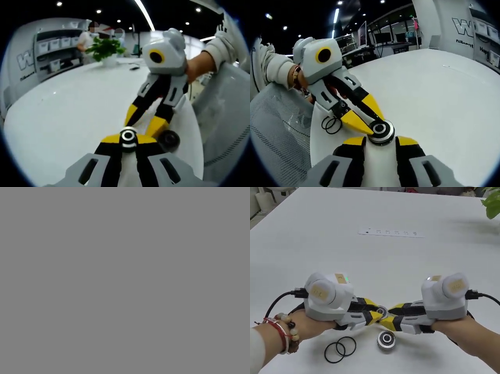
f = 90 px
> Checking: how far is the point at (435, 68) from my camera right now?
about 0.30 m
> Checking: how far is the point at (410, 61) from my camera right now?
about 0.44 m
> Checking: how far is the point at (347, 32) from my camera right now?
about 4.26 m
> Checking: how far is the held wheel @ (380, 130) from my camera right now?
about 0.12 m
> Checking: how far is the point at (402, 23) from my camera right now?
about 2.70 m
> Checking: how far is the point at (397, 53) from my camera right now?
about 2.02 m
